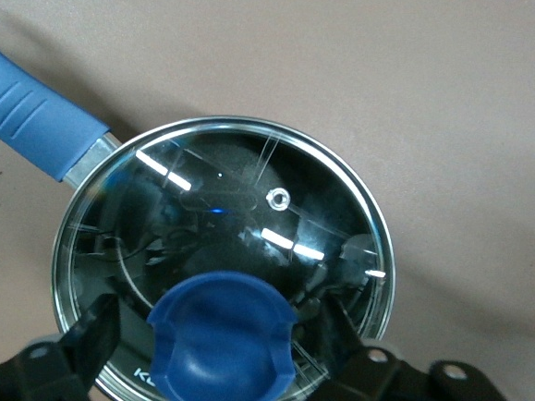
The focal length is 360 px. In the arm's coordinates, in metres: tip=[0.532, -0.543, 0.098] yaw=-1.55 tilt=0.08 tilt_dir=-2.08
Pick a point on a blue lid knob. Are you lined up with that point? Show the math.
Blue lid knob: at (221, 333)
Going straight down, the gripper lands at: (219, 318)
Gap right in the image: about 0.000 m
Gap up in the image: about 0.009 m (measured parallel to the ground, though from here the point appears below the landing spot)
Image right, in the arm's axes = (cos(yaw), sin(yaw)) = (cos(-1.55), sin(-1.55)) = (0.021, -1.000)
Image up, in the arm's axes = (-sin(yaw), cos(yaw)) = (1.000, 0.021)
Move = gap right * image right + gap up * image up = 0.000 * (0.021, -1.000) + 0.009 * (1.000, 0.021) = (0.009, 0.000) m
New position = tip + move = (0.532, -0.543) + (0.009, 0.000) = (0.541, -0.543) m
Length of the move = sqrt(0.009^2 + 0.000^2) = 0.009 m
Lined up (within 0.02 m)? 0.009 < 0.02, so yes
